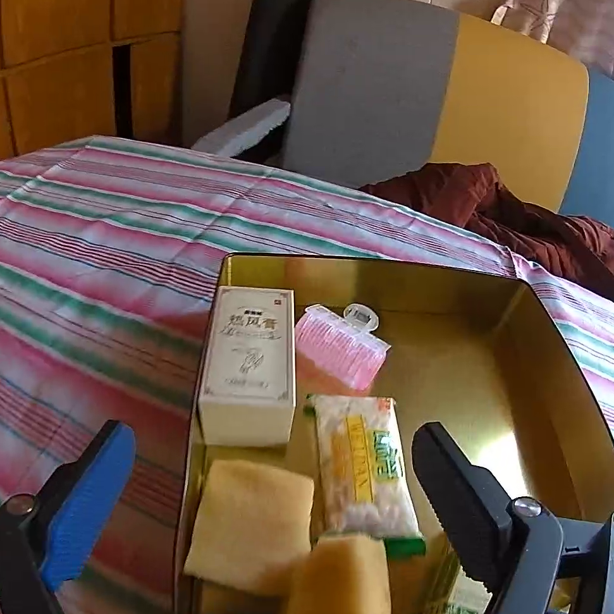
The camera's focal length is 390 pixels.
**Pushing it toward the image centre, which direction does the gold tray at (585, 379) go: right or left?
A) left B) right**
A

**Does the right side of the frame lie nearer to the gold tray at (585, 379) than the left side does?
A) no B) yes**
B

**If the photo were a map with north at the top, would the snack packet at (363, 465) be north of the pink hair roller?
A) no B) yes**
A

